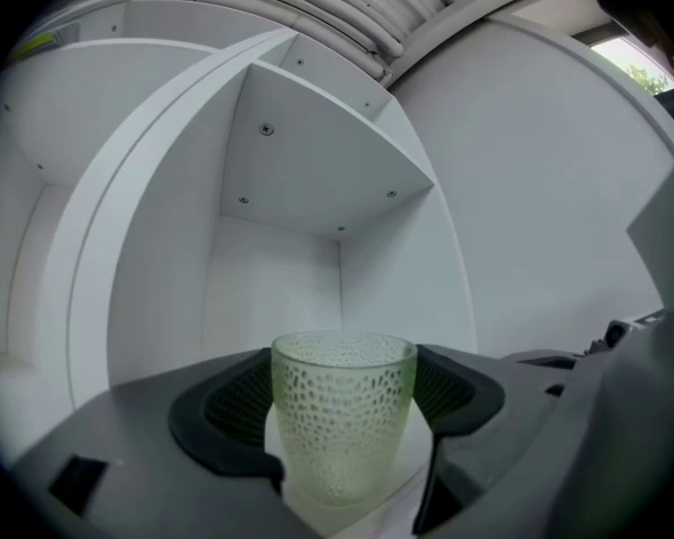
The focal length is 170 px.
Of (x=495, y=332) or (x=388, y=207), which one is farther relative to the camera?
(x=495, y=332)

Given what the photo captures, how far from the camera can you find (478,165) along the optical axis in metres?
0.406

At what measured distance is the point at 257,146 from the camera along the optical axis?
14.9 cm

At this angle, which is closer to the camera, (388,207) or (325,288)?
(388,207)

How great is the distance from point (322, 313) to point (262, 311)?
115 mm

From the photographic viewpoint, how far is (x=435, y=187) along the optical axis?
211 mm

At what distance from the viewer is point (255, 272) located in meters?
0.276

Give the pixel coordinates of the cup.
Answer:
[342, 434]

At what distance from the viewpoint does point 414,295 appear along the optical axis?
227 mm

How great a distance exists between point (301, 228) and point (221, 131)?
230 mm

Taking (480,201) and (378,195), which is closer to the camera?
(378,195)

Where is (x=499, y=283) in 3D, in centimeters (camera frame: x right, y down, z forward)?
(43.0, 3.9, 35.1)

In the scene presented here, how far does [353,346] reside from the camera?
106 mm

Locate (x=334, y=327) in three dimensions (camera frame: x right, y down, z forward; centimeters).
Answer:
(-0.6, 11.6, 33.7)

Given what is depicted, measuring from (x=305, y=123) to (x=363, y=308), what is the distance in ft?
0.922

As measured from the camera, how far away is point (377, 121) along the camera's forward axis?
332mm

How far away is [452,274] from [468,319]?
56 millimetres

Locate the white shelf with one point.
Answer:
[161, 263]

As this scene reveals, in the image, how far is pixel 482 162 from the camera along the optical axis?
0.392 meters
